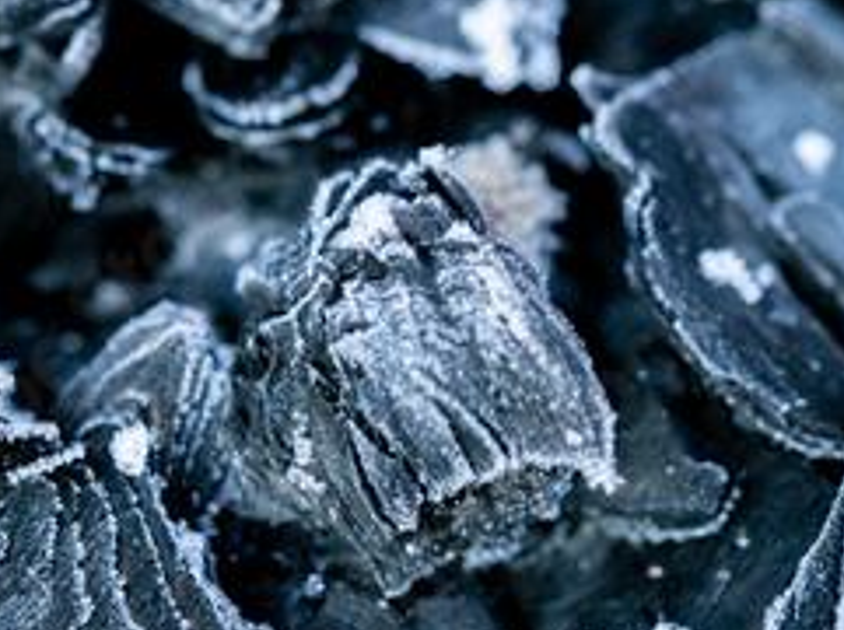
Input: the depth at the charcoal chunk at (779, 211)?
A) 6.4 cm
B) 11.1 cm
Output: B
